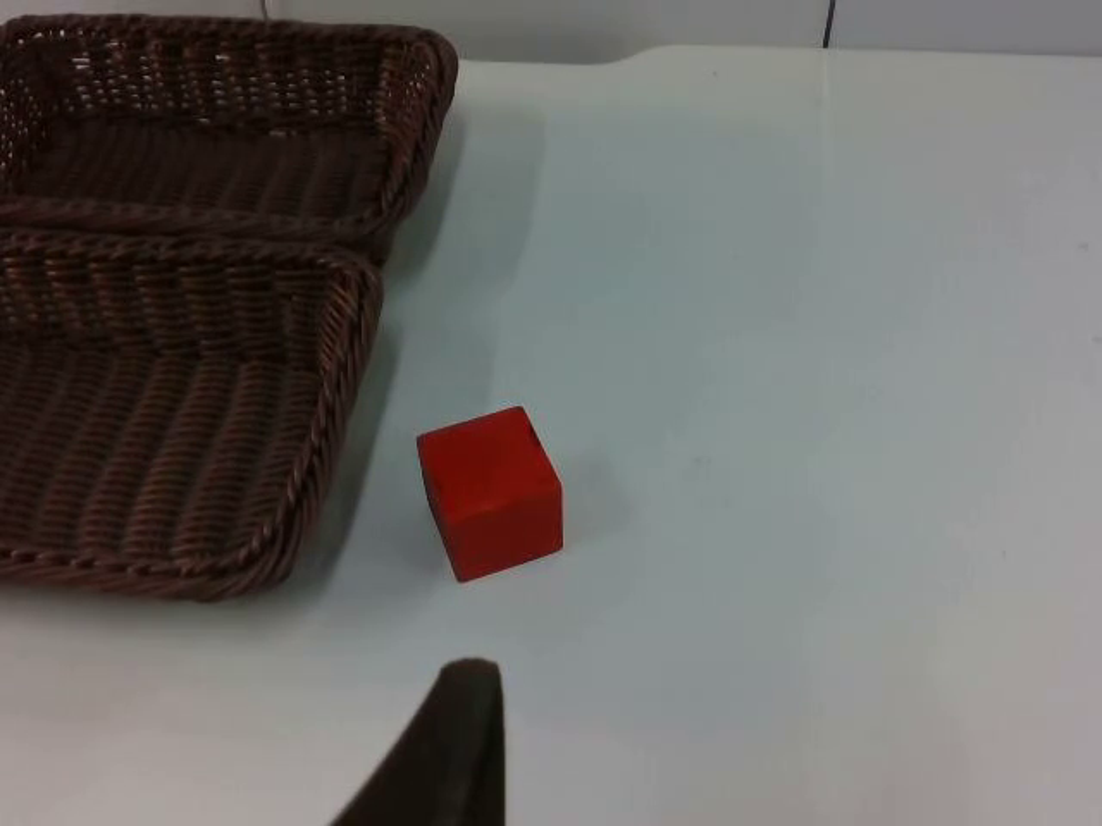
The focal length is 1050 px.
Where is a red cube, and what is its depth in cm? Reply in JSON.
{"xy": [491, 482], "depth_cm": 43.1}
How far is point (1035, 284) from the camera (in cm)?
56.5
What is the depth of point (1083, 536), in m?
0.461
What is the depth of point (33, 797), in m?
0.403
